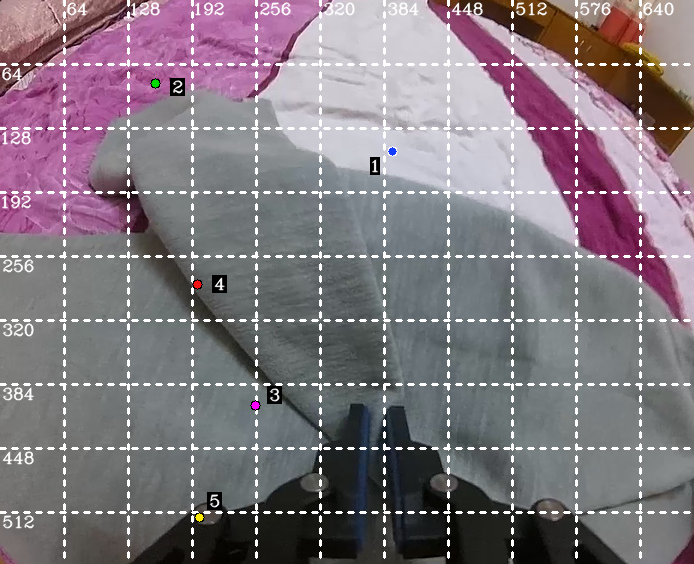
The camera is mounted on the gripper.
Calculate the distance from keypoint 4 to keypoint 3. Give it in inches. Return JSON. {"value_in": 2.0}
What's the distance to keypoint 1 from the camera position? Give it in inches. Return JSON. {"value_in": 9.3}
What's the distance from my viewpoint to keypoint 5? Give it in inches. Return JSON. {"value_in": 2.3}
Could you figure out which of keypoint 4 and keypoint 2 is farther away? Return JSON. {"value": "keypoint 2"}
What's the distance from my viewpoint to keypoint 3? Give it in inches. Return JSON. {"value_in": 4.5}
